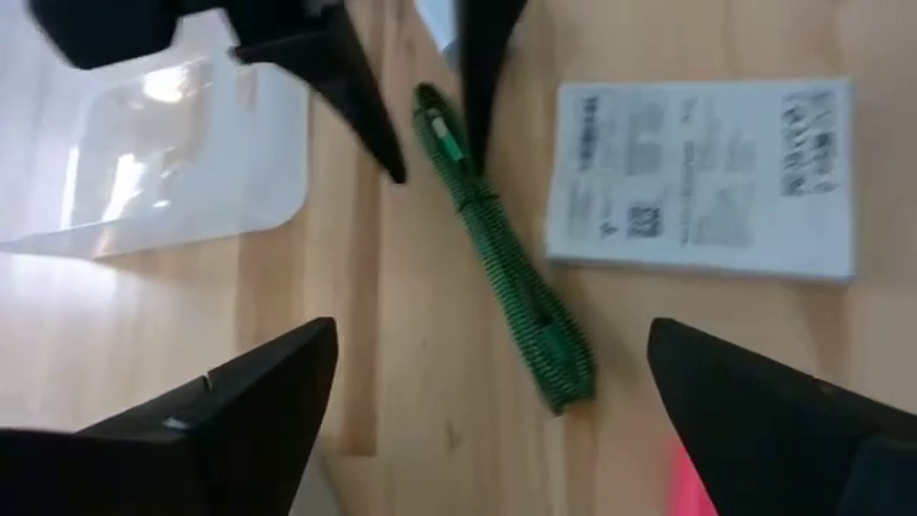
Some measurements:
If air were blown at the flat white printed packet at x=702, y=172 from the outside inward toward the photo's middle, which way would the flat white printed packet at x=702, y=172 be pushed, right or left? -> Left.
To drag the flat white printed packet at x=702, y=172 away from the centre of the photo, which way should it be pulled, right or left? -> Right.
